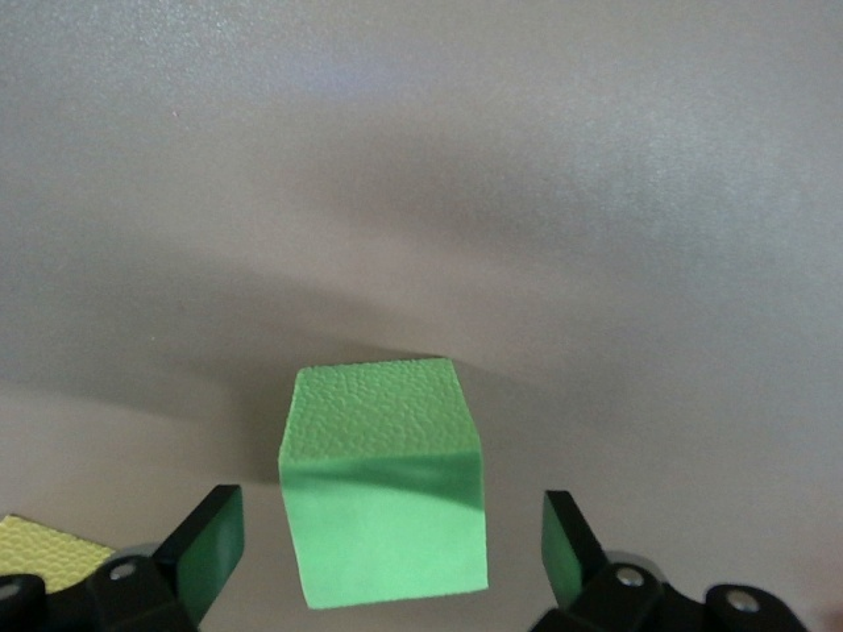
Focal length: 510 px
> In the camera's view, which way would the yellow block at pixel <36, 549> need to slide to line up with the green block at pixel <382, 461>: left or right?
right
> If the yellow block at pixel <36, 549> and the green block at pixel <382, 461> traded places, would the yellow block at pixel <36, 549> then be on the left or right of the green block at pixel <382, 461> in the photo?
right
